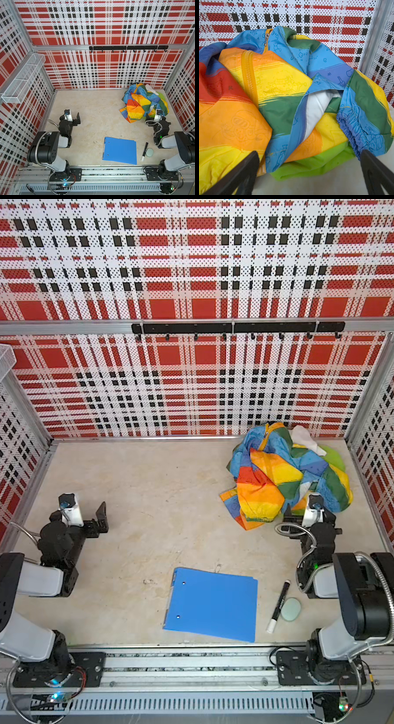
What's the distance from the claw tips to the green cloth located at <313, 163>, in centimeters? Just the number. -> 7.7
